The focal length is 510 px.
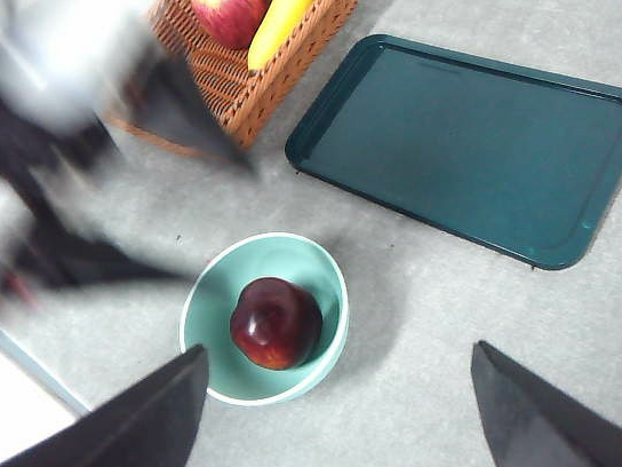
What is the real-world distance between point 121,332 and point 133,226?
0.345ft

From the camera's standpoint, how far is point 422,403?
1.110 feet

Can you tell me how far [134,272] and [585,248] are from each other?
0.948 ft

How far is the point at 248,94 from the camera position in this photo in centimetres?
44.4

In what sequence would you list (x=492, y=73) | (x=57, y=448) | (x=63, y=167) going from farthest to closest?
(x=492, y=73) > (x=63, y=167) > (x=57, y=448)

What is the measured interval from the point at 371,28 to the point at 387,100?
0.10m

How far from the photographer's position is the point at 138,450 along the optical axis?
90mm

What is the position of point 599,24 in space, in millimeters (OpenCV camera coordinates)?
(248, -180, 433)

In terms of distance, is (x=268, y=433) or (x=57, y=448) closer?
(x=57, y=448)

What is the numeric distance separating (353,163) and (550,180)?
158 mm

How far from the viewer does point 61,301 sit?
480mm

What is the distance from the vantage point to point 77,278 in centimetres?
26.7

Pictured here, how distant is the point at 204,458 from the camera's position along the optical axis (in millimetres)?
371

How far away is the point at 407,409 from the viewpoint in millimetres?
340

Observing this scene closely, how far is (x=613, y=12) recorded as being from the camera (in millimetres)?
434

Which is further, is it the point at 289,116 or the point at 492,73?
the point at 289,116

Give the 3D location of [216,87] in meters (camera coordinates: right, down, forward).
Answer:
(-0.097, -0.150, 0.538)
